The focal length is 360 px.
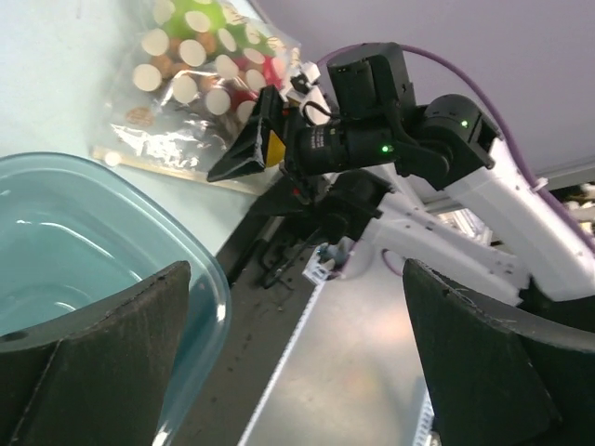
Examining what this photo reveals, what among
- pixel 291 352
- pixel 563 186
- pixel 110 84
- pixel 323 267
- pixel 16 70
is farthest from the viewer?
pixel 563 186

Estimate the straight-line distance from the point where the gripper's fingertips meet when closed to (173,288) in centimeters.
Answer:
4.7

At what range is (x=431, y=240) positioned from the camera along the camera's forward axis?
42.8cm

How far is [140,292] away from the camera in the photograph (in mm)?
109

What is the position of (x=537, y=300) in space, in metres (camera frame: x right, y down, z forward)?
(0.262, 0.086, 0.382)

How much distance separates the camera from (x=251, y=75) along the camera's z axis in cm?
46.2

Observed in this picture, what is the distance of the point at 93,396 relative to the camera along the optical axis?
80 mm

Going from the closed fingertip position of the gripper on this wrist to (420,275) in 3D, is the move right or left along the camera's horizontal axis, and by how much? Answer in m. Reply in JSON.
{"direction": "right", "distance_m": 0.046}

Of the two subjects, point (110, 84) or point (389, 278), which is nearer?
point (110, 84)

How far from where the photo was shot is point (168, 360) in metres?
0.12

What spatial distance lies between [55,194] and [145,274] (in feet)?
0.40

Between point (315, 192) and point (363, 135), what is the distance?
0.350 feet

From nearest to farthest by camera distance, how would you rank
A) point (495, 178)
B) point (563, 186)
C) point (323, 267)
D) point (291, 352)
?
point (495, 178) → point (291, 352) → point (323, 267) → point (563, 186)

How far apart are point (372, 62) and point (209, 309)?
0.954 ft

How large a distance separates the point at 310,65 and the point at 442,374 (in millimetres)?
422

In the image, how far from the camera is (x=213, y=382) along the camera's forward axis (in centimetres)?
42.9

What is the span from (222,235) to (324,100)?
0.22 metres

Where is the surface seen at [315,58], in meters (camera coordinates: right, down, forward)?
(0.039, -0.312, 0.691)

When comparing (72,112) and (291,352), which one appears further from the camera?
(291,352)

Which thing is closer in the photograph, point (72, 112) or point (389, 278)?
point (72, 112)

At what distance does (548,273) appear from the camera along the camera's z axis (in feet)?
1.19

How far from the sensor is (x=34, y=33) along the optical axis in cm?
38.2

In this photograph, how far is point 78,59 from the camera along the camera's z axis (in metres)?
0.41

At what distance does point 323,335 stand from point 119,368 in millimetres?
491

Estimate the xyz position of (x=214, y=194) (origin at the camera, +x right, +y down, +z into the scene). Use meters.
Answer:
(-0.108, -0.036, 0.482)

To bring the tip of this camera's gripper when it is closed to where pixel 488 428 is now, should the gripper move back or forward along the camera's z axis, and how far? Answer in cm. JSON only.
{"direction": "back", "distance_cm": 6.7}

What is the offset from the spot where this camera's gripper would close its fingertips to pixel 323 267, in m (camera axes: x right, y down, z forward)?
(0.046, 0.055, 0.429)
